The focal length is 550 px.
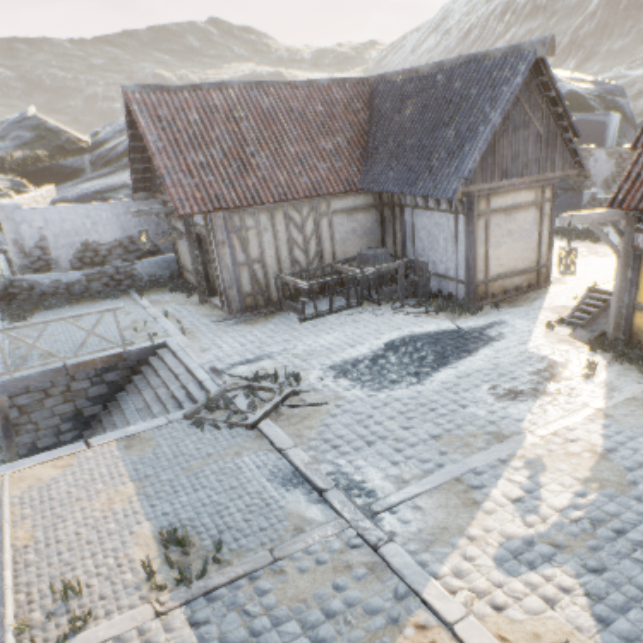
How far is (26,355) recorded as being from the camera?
1354 centimetres

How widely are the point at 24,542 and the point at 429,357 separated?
8.06 metres

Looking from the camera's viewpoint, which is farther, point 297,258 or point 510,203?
point 297,258

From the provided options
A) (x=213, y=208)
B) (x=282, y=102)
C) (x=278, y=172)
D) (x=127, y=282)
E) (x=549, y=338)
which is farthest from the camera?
(x=127, y=282)

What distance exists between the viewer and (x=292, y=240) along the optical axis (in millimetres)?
16494

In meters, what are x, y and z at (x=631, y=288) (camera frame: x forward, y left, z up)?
(10.63, -6.25, 0.64)

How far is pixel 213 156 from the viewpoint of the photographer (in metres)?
16.1

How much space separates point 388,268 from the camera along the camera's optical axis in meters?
15.8

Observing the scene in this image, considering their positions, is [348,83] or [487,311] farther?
[348,83]

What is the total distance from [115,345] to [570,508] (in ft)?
37.7

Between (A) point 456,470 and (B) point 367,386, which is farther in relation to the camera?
(B) point 367,386

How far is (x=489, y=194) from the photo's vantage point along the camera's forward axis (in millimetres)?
14050

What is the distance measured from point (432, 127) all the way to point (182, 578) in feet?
42.5

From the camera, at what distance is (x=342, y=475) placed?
8.03 meters

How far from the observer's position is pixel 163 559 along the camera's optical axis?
22.4 ft

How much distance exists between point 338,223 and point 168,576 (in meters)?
12.3

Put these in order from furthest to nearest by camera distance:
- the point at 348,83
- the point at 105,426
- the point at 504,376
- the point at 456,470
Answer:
the point at 348,83, the point at 105,426, the point at 504,376, the point at 456,470

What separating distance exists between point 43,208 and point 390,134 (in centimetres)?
1155

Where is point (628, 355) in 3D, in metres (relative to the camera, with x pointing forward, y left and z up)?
(10.46, -6.18, -0.69)

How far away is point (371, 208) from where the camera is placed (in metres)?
17.4

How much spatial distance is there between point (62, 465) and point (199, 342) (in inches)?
220

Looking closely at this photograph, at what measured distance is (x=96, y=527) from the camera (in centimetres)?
767

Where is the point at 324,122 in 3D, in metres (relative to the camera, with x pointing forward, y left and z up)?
(18.01, -0.22, 5.99)
